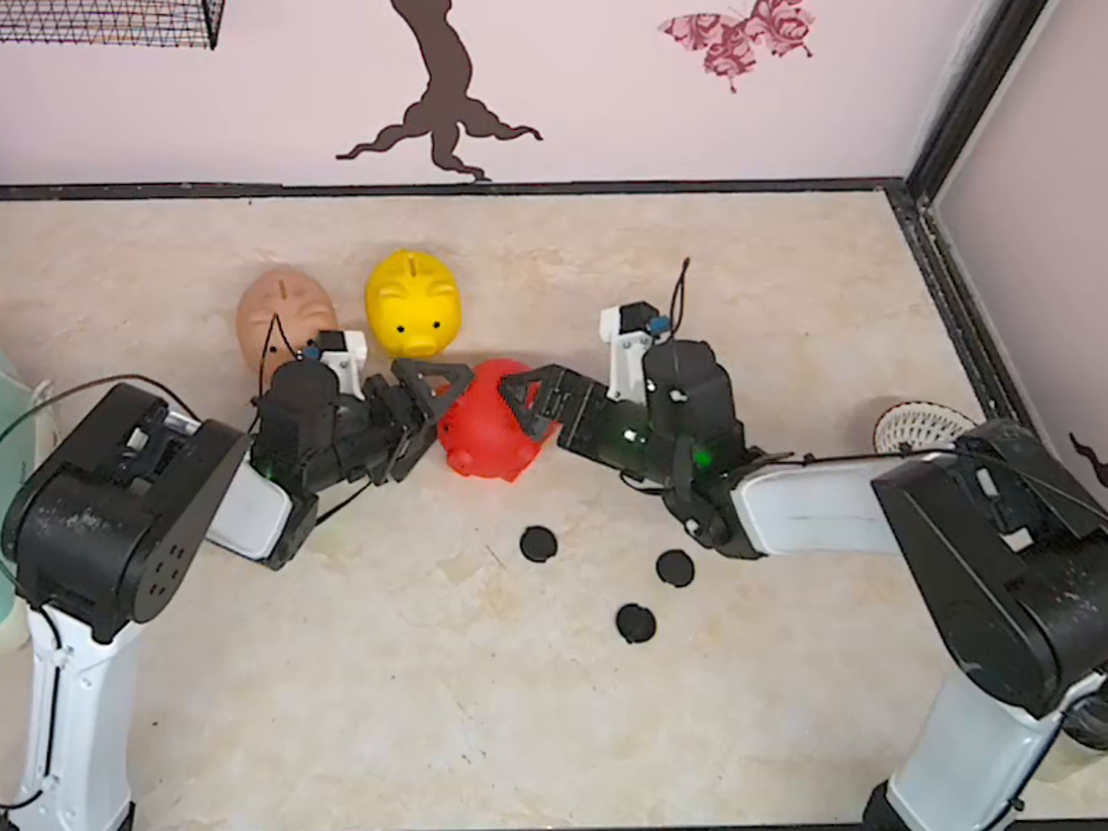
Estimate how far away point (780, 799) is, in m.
0.805
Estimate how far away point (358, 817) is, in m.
0.795
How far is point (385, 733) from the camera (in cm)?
83.4
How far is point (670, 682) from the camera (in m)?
0.865
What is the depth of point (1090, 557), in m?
0.509
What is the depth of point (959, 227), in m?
1.238
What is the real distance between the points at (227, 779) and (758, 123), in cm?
92.4
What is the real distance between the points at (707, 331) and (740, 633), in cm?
33.3
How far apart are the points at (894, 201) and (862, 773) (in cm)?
70.3
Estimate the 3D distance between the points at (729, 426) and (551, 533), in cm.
24.3
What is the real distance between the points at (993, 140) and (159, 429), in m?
1.022
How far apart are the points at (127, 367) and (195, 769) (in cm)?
41.4
